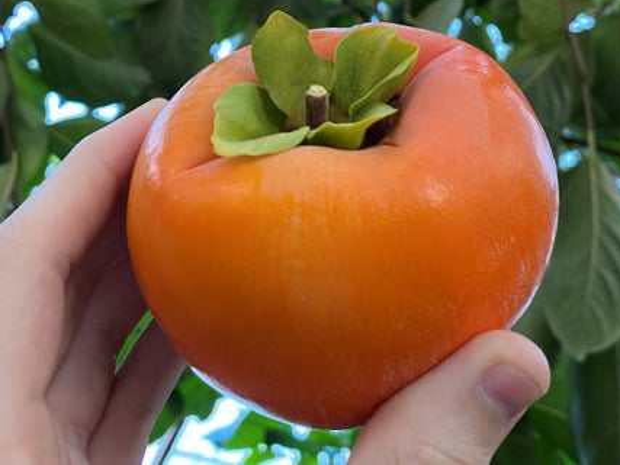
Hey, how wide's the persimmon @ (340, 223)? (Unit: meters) Approx. 0.084 m
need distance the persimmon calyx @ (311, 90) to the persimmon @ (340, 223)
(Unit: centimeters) Approx. 3.3 cm
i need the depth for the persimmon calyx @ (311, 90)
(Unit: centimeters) Approx. 27.5 cm
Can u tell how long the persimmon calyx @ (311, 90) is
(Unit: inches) Approx. 1.8 in
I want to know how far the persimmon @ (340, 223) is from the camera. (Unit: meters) Approx. 0.255 m
